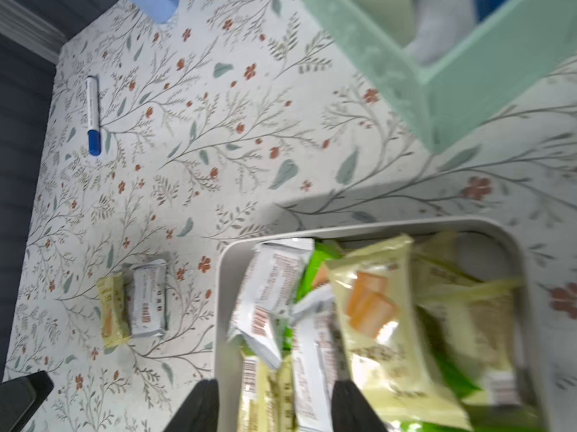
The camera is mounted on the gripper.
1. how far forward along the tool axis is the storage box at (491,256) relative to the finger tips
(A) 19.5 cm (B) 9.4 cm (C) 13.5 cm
B
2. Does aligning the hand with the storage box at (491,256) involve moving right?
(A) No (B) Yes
B
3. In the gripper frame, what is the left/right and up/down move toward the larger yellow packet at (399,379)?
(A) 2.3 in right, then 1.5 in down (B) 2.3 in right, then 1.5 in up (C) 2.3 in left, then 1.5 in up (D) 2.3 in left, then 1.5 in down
A
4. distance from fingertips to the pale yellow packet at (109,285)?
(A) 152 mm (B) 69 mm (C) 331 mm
C
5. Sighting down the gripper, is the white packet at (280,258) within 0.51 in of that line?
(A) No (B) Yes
A
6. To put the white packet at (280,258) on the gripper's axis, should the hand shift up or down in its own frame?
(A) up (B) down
B
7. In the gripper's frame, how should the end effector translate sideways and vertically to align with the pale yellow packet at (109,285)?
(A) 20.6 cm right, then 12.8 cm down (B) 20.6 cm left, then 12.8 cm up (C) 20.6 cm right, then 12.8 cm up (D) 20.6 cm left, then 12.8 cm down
D
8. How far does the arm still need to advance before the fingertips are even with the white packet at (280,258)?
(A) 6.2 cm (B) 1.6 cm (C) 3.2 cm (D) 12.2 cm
D
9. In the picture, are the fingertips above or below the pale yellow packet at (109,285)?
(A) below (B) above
A
